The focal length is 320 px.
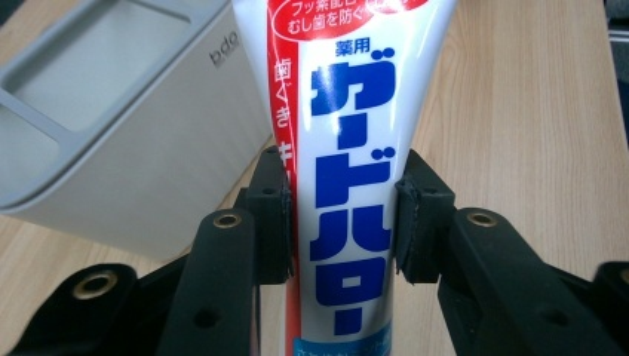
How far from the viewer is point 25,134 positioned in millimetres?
148

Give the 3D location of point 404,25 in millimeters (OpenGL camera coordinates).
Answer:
(21, 37, -77)

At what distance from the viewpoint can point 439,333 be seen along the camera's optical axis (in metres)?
0.176

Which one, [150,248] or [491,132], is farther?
[491,132]

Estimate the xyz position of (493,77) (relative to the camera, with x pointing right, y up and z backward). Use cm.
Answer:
(13.3, 7.5, -23.9)

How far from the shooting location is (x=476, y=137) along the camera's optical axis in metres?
0.221

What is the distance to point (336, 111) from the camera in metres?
0.081

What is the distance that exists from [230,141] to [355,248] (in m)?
0.121

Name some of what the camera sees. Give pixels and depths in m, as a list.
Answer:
- white toothpaste tube [343,186]: 0.086 m

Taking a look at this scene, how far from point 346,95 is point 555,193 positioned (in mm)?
187

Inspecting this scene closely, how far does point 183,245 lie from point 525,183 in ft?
0.727

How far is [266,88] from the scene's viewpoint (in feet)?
0.282

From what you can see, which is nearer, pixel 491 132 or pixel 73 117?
pixel 73 117

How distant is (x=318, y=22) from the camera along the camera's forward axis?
77 millimetres

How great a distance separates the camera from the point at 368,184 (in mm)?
86

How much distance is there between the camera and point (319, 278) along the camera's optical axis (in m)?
0.092

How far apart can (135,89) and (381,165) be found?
0.330 ft

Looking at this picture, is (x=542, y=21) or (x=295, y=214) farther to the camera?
(x=542, y=21)
